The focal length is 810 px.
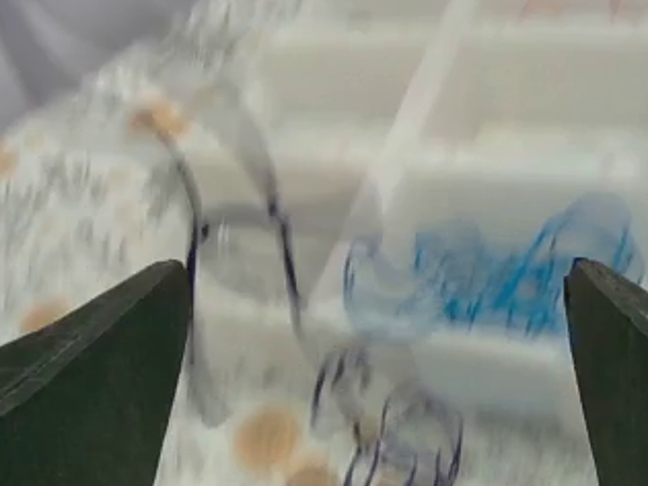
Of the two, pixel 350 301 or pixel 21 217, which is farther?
pixel 21 217

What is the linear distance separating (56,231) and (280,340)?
29.3cm

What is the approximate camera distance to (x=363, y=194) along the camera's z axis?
459 mm

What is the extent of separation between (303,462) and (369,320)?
4.09 inches

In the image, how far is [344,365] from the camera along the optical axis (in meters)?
0.457

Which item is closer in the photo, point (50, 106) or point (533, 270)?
point (533, 270)

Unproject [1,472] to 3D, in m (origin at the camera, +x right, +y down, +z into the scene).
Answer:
(-0.031, 0.022, 0.083)

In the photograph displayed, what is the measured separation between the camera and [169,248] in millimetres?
603

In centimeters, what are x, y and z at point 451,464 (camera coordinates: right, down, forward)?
(6.7, 11.4, 42.4)

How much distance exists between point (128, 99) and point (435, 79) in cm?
35.7

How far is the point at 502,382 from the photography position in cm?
39.2

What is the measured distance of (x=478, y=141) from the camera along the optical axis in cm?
56.5

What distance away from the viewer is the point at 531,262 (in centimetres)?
46.2

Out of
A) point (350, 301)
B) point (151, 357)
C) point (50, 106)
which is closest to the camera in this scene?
point (151, 357)

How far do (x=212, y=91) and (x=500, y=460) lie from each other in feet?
1.429

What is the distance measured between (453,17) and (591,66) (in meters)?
0.102

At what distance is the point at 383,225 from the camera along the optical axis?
44.6cm

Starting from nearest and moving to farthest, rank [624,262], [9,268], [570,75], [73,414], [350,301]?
[73,414] < [350,301] < [624,262] < [570,75] < [9,268]

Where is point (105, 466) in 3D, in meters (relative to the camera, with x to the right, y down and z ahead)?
(-0.029, 0.029, 0.112)

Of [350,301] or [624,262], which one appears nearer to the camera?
[350,301]

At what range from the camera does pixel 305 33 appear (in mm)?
587

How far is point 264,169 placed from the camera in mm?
511

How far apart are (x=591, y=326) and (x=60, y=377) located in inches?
3.27
